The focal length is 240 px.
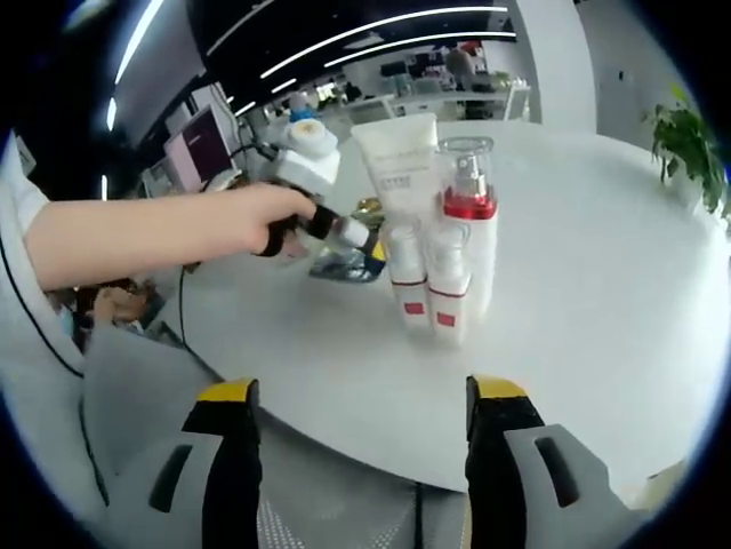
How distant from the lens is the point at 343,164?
29.57 inches

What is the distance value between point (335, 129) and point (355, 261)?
254.1cm

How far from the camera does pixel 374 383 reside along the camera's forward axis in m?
0.21

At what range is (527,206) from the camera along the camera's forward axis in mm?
320

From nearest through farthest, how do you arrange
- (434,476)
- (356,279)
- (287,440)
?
(434,476) < (287,440) < (356,279)

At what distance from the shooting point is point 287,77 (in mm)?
3588

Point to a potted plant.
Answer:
[687,143]

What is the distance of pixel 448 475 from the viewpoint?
12.9 centimetres

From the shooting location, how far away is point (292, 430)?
0.636 ft

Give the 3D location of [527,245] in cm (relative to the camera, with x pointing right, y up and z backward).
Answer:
(21.8, 3.9, -26.5)

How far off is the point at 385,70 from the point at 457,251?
5066mm

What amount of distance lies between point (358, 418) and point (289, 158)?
0.24m

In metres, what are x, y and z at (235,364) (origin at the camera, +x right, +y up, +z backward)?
(-0.166, -0.117, -0.273)

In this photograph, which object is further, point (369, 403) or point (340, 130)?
point (340, 130)

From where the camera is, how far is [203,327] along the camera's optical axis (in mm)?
351

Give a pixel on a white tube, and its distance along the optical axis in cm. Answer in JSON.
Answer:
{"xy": [400, 160], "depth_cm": 15.5}

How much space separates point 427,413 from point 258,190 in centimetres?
24.0

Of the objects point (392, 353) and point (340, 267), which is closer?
point (392, 353)

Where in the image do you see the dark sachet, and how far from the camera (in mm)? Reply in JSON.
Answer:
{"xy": [343, 269], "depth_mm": 339}

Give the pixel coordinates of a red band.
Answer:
[471, 211]

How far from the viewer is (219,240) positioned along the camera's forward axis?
17.4 cm
